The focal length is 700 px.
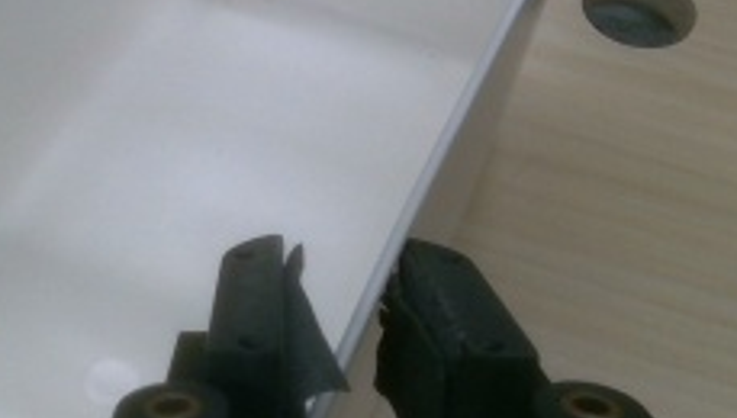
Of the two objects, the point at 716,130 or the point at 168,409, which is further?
the point at 716,130

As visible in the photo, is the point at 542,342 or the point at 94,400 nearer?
the point at 94,400

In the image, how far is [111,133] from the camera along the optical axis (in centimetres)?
28.6

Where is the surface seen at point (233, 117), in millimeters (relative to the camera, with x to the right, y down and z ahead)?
(-58, -39, 294)

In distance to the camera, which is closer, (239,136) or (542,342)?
(542,342)

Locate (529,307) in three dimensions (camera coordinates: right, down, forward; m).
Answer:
(0.057, 0.036, 0.262)

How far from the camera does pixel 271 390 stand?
0.244 ft

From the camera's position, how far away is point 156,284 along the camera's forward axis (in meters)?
0.253

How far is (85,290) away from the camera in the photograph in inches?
9.83

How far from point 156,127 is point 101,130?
0.024 m

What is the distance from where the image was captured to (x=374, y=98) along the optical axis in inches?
11.92

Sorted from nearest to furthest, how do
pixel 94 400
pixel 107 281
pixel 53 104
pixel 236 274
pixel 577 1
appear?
pixel 236 274 → pixel 94 400 → pixel 107 281 → pixel 53 104 → pixel 577 1

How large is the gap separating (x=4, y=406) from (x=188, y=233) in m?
0.091

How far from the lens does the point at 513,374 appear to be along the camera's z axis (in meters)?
0.077

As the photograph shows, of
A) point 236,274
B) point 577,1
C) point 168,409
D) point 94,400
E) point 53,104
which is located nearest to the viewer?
point 168,409

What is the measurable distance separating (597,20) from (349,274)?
0.602ft

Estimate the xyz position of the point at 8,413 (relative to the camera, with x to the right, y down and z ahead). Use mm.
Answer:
(-124, 70, 224)

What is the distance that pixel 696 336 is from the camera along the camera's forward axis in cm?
26.0

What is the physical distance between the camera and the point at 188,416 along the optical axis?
0.066 meters

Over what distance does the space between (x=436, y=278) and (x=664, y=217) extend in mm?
218

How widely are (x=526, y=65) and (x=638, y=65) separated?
0.048m

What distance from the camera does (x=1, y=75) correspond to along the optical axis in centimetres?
25.2

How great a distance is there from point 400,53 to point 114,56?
12.7 cm
